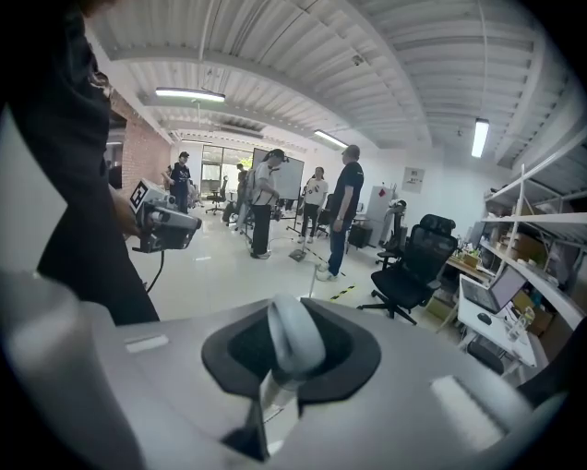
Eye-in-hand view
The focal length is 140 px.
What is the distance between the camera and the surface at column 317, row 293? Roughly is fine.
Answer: The distance between the lens and the surface at column 317, row 293 is 157 cm.
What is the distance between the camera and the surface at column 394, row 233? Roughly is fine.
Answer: The distance between the lens and the surface at column 394, row 233 is 201 cm.
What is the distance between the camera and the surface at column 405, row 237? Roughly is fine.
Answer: The distance between the lens and the surface at column 405, row 237 is 181 cm.
